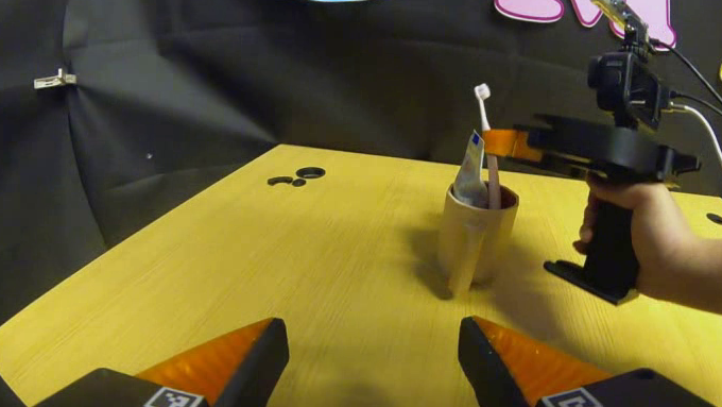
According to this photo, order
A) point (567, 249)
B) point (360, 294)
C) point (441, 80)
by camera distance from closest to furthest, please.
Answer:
1. point (360, 294)
2. point (567, 249)
3. point (441, 80)

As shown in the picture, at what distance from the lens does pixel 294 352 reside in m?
0.260

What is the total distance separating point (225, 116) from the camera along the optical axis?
0.674m

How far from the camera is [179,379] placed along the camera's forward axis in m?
0.090

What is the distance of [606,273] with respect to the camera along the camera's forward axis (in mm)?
183

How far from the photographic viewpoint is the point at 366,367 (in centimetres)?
24.9

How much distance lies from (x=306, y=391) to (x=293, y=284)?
13.9 centimetres

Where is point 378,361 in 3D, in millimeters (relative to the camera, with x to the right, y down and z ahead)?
(13, 149, 254)

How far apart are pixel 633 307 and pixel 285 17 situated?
729 mm

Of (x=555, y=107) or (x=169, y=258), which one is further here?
(x=555, y=107)

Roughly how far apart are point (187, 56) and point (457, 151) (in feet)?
1.985

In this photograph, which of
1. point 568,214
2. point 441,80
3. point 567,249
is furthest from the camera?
point 441,80

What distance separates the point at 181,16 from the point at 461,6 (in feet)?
1.826

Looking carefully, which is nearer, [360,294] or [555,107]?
[360,294]

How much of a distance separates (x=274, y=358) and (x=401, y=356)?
0.160 m

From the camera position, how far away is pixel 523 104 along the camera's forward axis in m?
0.529

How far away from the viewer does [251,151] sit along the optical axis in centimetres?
72.9

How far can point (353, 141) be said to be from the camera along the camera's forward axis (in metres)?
0.686

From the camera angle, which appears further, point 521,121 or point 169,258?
point 521,121

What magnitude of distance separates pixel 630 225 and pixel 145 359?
1.278 feet

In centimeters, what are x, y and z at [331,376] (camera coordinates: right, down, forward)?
(-2.4, 15.7, 23.9)

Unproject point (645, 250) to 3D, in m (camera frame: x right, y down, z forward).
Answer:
(0.174, 0.038, 0.154)

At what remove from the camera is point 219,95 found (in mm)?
646
